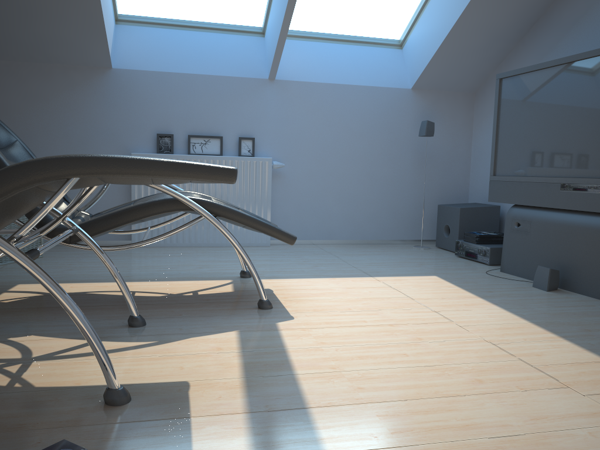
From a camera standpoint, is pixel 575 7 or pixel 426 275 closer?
pixel 426 275

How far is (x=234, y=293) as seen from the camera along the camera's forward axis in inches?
114

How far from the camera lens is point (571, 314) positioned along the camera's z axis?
104 inches

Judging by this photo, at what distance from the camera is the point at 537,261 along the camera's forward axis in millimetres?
3440

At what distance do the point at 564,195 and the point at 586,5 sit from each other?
1.53m

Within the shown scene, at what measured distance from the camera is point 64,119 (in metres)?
4.32

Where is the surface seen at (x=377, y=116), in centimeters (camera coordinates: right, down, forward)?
(73, -103, 494)

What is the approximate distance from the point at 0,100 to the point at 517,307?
4.11 metres

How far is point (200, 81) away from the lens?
453 cm

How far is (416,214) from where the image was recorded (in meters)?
5.14

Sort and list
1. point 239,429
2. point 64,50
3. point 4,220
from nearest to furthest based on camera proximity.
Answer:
point 239,429 → point 4,220 → point 64,50

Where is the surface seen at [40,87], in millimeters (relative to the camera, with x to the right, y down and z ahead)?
(-2123, -1130, 4254)

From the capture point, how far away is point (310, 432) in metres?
1.37

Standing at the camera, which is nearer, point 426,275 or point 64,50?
point 426,275

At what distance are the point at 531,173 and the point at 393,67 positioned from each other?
6.66ft

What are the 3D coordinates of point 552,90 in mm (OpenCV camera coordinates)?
(1642, -874, 3375)

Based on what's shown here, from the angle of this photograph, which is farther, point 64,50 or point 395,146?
point 395,146

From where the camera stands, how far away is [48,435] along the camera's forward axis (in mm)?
1316

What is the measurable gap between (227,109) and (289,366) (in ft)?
10.6

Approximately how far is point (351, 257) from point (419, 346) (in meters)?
2.16

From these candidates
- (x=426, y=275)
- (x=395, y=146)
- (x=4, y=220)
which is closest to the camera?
(x=4, y=220)

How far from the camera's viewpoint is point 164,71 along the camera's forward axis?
4.46 m

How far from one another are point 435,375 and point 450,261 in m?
2.53
